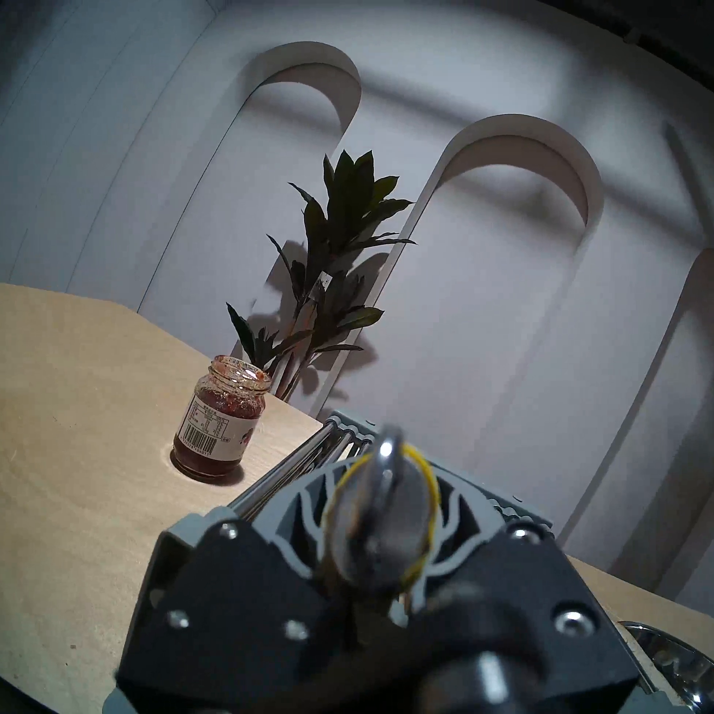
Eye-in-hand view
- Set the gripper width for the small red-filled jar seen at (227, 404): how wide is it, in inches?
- Around 2.1 inches, I'd say.
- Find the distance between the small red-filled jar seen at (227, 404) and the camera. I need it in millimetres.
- About 266 millimetres.
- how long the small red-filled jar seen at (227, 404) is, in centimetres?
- It comes to about 10.0 centimetres.
